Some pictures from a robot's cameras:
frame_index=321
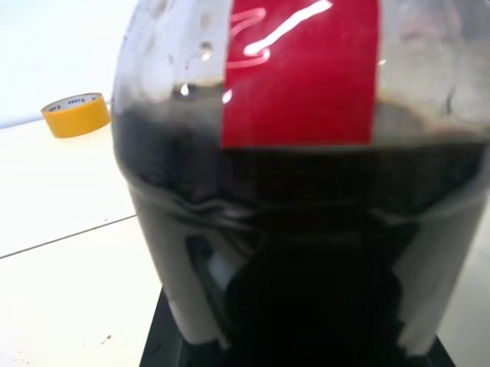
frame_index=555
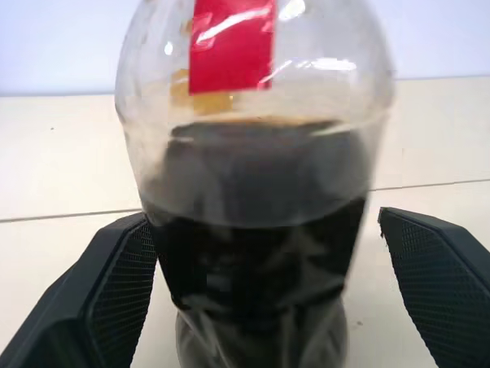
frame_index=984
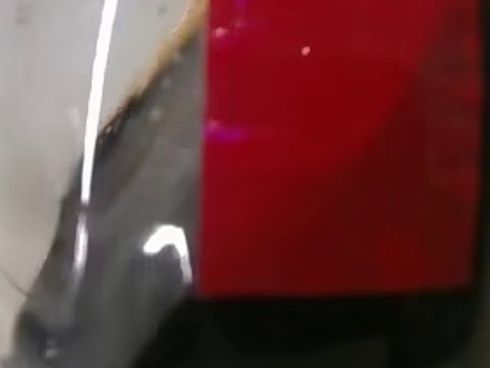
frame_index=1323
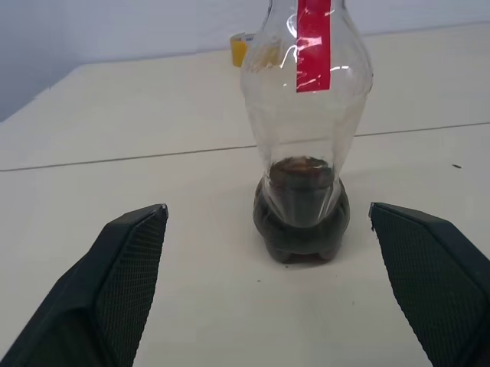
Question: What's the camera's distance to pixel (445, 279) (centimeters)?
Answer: Pixel (445, 279) is at a depth of 6.7 cm.

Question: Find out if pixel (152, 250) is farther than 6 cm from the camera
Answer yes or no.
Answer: yes

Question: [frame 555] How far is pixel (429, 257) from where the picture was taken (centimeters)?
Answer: Looking through the camera, pixel (429, 257) is about 7.6 cm away.

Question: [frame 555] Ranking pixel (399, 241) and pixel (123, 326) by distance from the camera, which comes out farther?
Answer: Between pixel (399, 241) and pixel (123, 326), the more distant from the lens is pixel (399, 241).

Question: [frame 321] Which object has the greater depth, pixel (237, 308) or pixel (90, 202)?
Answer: In terms of distance to the camera, between pixel (237, 308) and pixel (90, 202) the larger belongs to pixel (90, 202).

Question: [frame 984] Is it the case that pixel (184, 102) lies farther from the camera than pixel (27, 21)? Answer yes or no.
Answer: no

